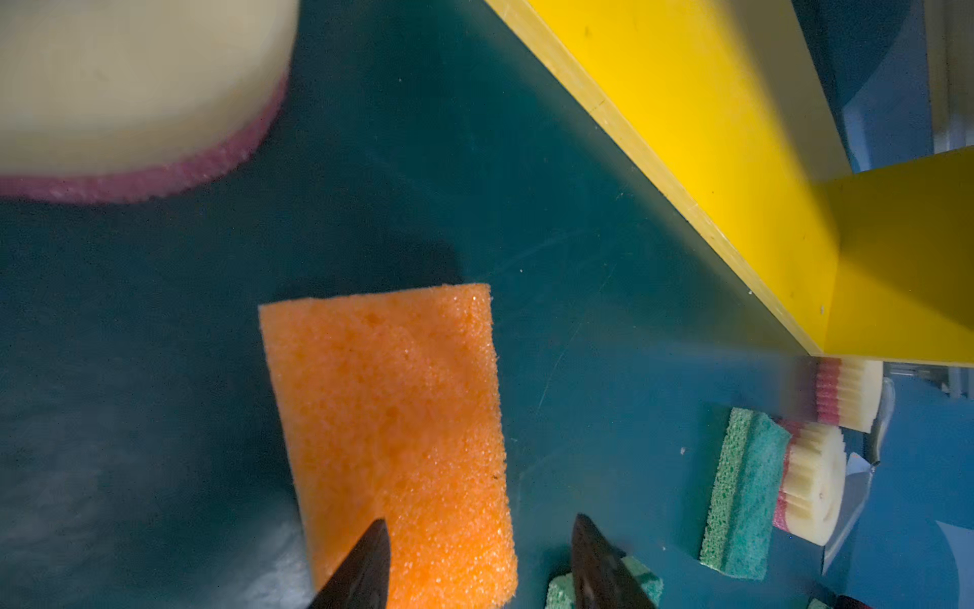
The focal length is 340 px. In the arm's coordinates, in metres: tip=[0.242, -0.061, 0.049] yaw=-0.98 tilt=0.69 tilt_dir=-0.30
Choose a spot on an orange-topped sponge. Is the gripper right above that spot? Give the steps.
Orange-topped sponge: at (383, 364)
Where the gripper would land: (436, 499)
Offset right in the picture ≈ -0.016 m
Offset up in the picture ≈ 0.043 m
Picture right, in the arm's axes = (cos(yaw), sin(yaw)) = (cos(-0.98), sin(-0.98)) = (0.557, -0.830)
Picture up, in the arm's axes = (-sin(yaw), cos(yaw)) = (0.830, 0.557)
Move = offset right × picture right + offset up × picture up = -0.016 × (0.557, -0.830) + 0.043 × (0.830, 0.557) = (0.027, 0.037) m
New position = tip + move = (0.242, -0.061) + (0.027, 0.037) = (0.269, -0.024) m
Distance to move = √(0.027² + 0.037²) = 0.046 m
Lined up (within 0.02 m)? 0.046 ≥ 0.02, so no
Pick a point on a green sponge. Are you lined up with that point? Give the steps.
Green sponge: at (756, 440)
Where the gripper would land: (436, 499)
Offset right in the picture ≈ 0.260 m
Offset up in the picture ≈ -0.027 m (measured parallel to the ground, though from here the point appears above the landing spot)
Picture right, in the arm's axes = (cos(yaw), sin(yaw)) = (cos(-0.98), sin(-0.98)) = (0.557, -0.830)
Picture up, in the arm's axes = (-sin(yaw), cos(yaw)) = (0.830, 0.557)
Move = offset right × picture right + offset up × picture up = 0.260 × (0.557, -0.830) + (-0.027) × (0.830, 0.557) = (0.122, -0.231) m
New position = tip + move = (0.242, -0.061) + (0.122, -0.231) = (0.364, -0.292) m
Distance to move = √(0.122² + (-0.231)²) = 0.261 m
Lined up (within 0.02 m)? 0.261 ≥ 0.02, so no
